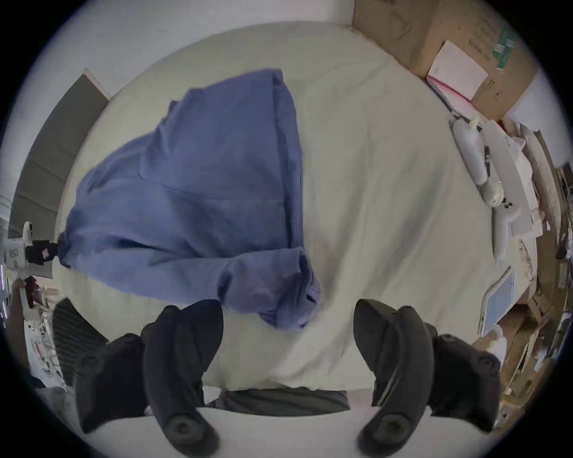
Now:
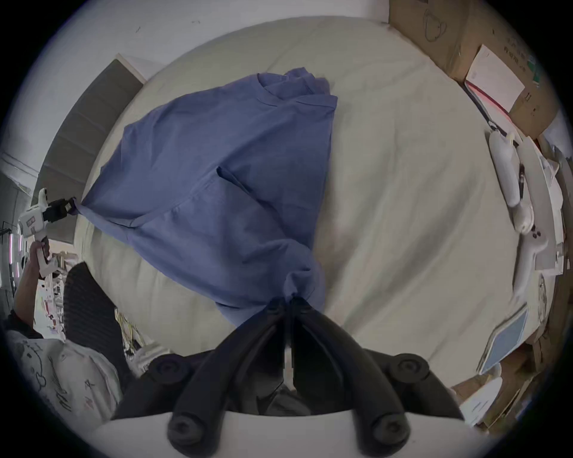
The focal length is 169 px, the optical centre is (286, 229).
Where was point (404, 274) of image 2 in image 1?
[395, 258]
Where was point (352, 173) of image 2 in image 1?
[333, 173]
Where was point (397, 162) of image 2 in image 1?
[372, 159]
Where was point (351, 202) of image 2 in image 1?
[337, 201]
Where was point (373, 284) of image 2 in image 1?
[369, 271]
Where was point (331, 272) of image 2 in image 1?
[330, 268]
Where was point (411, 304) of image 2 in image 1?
[406, 284]
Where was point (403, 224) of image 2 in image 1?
[387, 214]
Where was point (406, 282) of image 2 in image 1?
[398, 265]
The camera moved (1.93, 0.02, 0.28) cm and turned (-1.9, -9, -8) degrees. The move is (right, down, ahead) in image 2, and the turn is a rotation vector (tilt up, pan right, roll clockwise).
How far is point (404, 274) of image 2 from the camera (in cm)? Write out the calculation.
Match in image 1: (395, 258)
Lens distortion: too large to triangulate
Depth ≈ 12.6 cm
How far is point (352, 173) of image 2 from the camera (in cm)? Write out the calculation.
Match in image 1: (333, 173)
Lens distortion: small
Without the rotation = (333, 173) rotated by (1.9, 9, 8) degrees = (372, 173)
Parallax in x = 372 - 352 = 20 px
Pixels from centre = 372 - 286 = 86 px
Depth = (focal length × move right - pixels from centre × move ahead) / parallax = (169 × 1.93 - 86 × 0.28) / 20 = (326.17 - 24.08) / 20 = 302.09 / 20 = 15.1 cm
